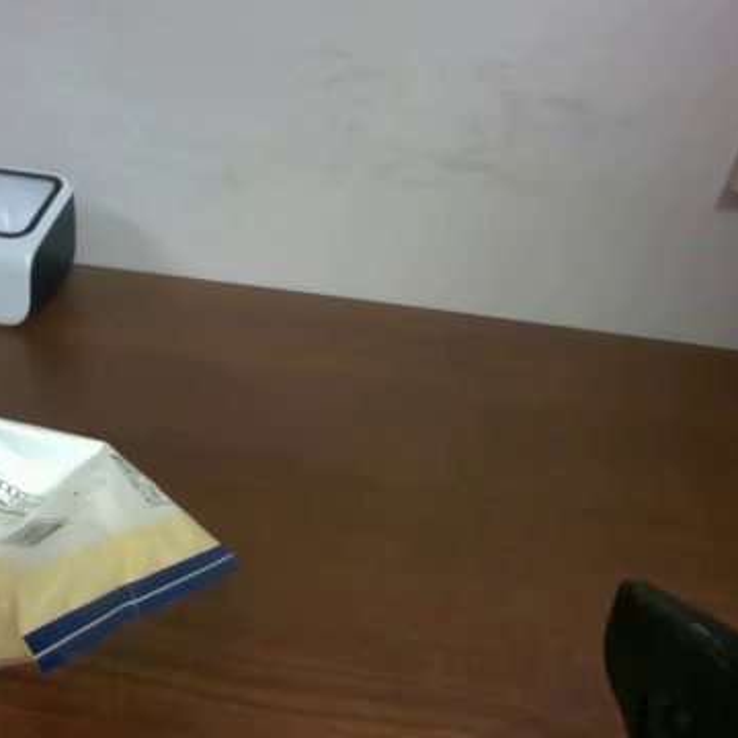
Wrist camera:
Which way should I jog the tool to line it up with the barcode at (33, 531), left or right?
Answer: Left, no doubt.
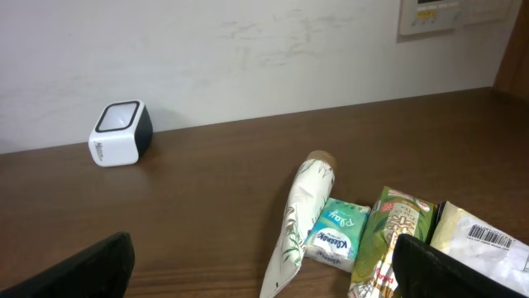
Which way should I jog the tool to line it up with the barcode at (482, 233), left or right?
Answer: Right, no doubt.
